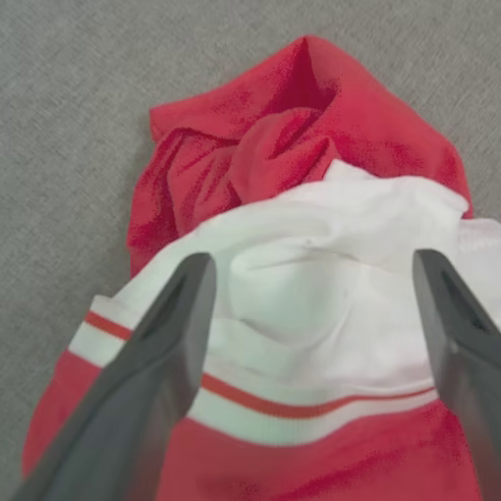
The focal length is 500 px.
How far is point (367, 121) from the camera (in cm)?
15.2
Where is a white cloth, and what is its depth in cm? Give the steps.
Position in the image: (314, 335)
Edge pixels: (263, 202), (387, 398)
Span in the image = sqrt((387 - 263)^2 + (398 - 202)^2) = 232 px
Physical span ≈ 6.0 cm
Distance = focal length * physical span / span in the image = 500 * 6.0 / 232 = 12.9 cm
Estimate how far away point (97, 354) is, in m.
0.140
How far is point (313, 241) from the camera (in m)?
0.130
